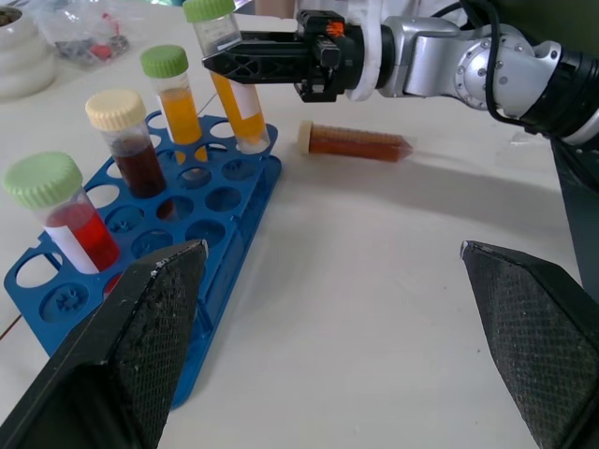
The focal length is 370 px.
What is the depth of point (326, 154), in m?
0.387
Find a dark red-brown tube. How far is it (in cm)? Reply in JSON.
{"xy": [356, 142], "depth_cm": 36.6}
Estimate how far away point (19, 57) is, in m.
0.444
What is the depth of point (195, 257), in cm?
9.2
